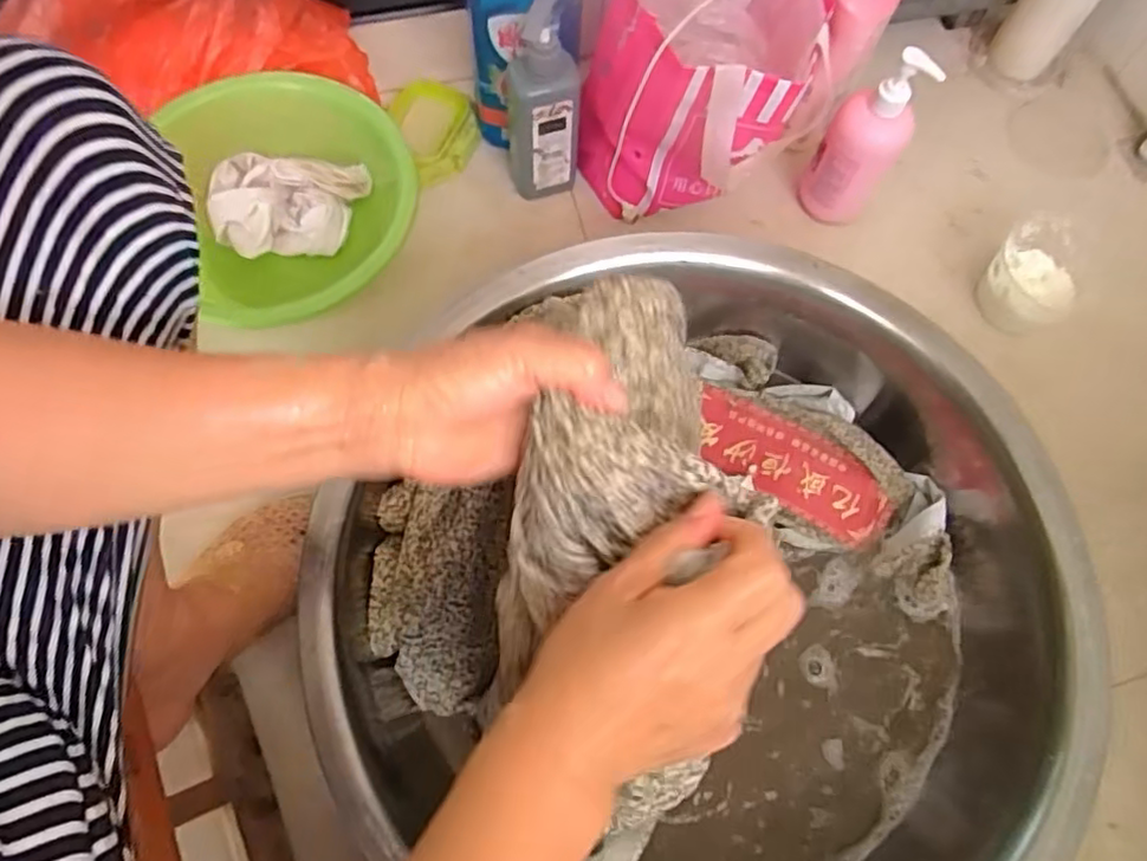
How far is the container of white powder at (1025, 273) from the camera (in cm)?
74.1
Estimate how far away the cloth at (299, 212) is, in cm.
73.6
